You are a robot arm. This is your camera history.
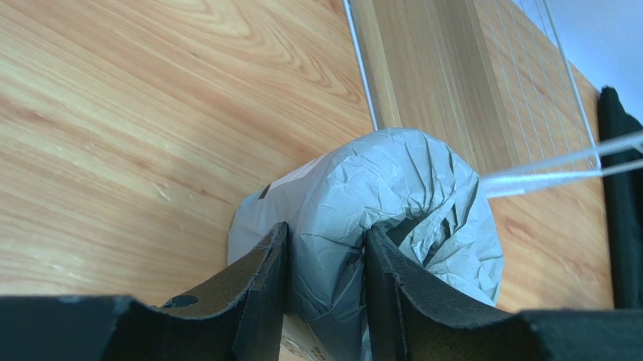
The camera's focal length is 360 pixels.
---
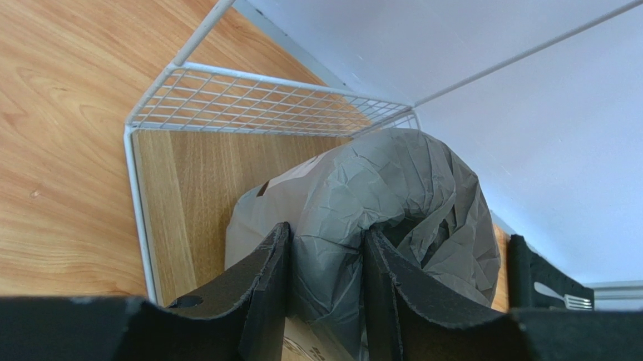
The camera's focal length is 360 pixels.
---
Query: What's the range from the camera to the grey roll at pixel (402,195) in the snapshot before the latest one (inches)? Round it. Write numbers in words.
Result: Six inches
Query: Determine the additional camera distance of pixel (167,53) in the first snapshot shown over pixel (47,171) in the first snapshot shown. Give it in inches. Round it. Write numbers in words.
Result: Two inches
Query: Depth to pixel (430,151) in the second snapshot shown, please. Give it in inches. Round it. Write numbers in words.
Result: Six inches
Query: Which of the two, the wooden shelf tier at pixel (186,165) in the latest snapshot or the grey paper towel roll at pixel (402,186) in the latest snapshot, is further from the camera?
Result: The wooden shelf tier
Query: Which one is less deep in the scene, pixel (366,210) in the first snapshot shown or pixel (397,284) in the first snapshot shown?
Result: Pixel (397,284) in the first snapshot shown
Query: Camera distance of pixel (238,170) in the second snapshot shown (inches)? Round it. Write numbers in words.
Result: Ten inches
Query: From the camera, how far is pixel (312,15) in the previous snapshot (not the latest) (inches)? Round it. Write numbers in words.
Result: Twelve inches
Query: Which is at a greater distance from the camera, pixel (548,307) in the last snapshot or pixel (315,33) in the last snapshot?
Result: Pixel (548,307) in the last snapshot
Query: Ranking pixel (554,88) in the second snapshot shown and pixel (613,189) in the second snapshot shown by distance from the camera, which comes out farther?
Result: Pixel (613,189) in the second snapshot shown
